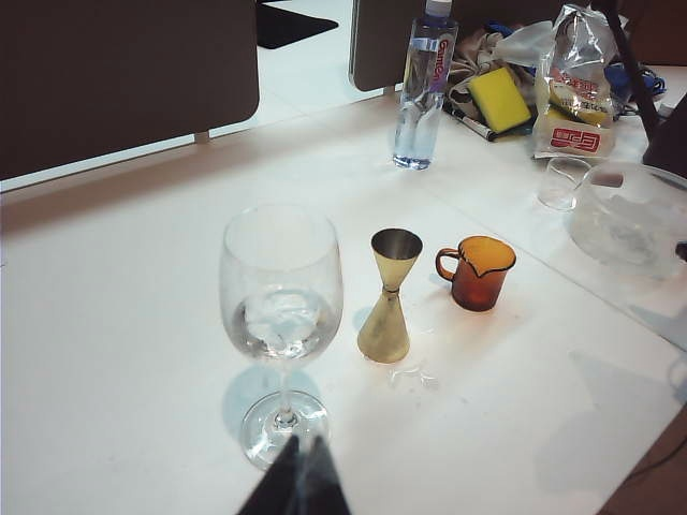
Query: If detections are sorted by top-left-origin y in descending order, which comes first, the cup or the sponge?
Result: the cup
Query: Suppose the shiny gold hourglass jigger leans over sideways onto the sponge. Which side of the shiny gold hourglass jigger should be propped, right or left, camera's view?
Result: right
Query: Which direction, right or left in the image, do you nudge the shiny gold hourglass jigger to move it farther from the sponge?
Result: left
Query: Is the sign of range_to(the sponge) minus range_to(the shiny gold hourglass jigger) positive or negative?
Result: positive
Query: Sorting items by how far they are from the camera, closest first, does the sponge come after the shiny gold hourglass jigger?
Result: yes
Query: Would taping a card over the left half of the image leave the cup mostly uncovered?
Result: yes
